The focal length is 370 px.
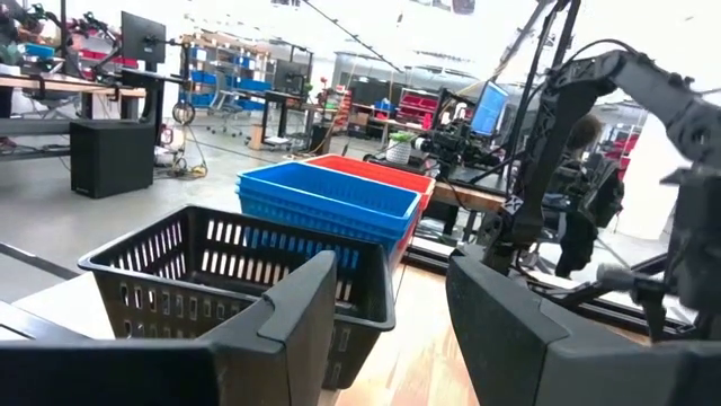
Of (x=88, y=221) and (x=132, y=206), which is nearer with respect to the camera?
(x=88, y=221)

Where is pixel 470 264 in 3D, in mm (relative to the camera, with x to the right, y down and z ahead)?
(28, 15, 94)

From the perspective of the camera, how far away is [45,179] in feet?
10.35

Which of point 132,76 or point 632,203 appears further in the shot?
point 632,203

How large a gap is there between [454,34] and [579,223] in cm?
374.1

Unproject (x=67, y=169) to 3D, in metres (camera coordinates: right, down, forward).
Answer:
(-2.845, -0.348, 3.467)

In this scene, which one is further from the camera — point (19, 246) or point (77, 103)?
point (77, 103)

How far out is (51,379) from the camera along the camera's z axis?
33mm

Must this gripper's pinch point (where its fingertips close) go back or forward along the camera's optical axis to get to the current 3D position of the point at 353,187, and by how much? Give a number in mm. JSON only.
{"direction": "forward", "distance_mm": 291}

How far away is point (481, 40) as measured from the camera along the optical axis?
5.06 metres

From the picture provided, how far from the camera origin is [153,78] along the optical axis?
3.79m

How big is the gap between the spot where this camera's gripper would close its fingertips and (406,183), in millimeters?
385

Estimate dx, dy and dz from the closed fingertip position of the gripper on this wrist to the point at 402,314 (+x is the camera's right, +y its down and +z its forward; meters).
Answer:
(0.051, 0.148, 0.453)

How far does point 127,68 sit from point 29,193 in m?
1.69

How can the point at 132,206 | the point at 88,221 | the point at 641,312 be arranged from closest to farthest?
1. the point at 641,312
2. the point at 88,221
3. the point at 132,206

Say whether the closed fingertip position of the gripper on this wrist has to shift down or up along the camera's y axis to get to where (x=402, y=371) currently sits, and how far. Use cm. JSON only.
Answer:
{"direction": "down", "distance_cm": 18.1}

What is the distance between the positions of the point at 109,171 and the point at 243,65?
10.691 feet

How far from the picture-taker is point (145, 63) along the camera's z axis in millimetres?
3931

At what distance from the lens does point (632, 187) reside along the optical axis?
4.42 meters

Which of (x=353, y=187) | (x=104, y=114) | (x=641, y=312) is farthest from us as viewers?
(x=104, y=114)

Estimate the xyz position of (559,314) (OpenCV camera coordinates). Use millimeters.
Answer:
(36, 20, 67)

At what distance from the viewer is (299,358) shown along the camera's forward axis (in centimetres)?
6.3

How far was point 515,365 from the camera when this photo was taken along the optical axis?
2.62 inches

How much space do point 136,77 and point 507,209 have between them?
4.22 meters

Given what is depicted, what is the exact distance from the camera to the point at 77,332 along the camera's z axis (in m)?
0.39

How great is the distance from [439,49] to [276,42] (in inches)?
98.67

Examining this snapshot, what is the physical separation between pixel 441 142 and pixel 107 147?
2718mm
